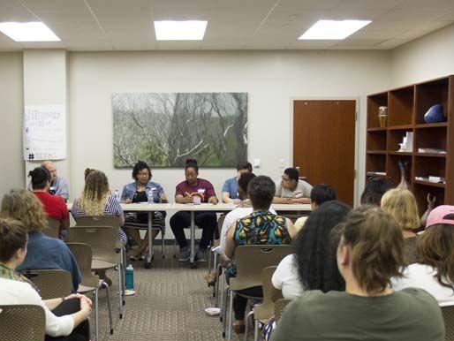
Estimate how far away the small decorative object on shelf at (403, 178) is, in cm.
661.7
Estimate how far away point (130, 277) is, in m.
5.621
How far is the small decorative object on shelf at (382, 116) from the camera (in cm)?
721.5
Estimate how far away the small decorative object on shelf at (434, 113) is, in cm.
587.9
